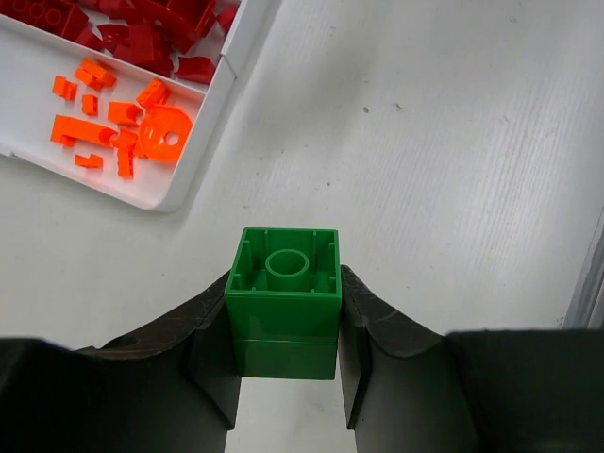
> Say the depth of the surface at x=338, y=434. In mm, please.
303 millimeters
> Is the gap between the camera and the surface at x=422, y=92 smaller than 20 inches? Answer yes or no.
Yes
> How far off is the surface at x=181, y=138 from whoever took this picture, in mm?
312 millimeters
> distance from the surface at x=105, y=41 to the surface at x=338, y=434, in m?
0.385 meters
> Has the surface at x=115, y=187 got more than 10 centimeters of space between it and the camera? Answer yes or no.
Yes
